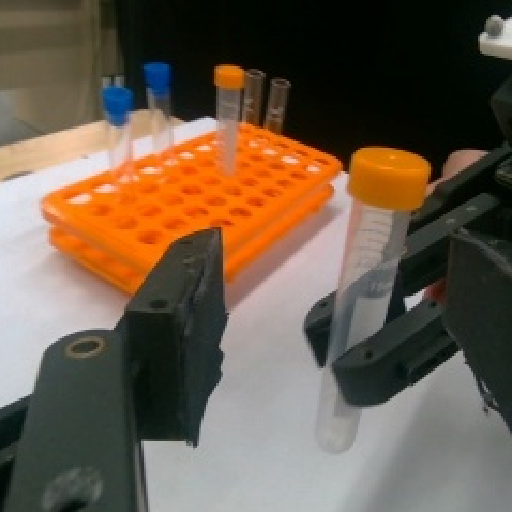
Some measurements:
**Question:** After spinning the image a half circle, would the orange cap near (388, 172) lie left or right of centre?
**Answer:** Left

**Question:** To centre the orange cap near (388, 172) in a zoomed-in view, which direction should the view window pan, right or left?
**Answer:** Right

